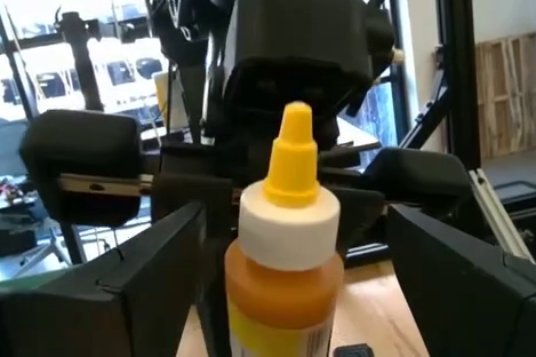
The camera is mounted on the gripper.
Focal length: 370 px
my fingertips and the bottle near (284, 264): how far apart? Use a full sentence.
Right now, the bottle near (284, 264) is 0.7 inches from the gripper tips.
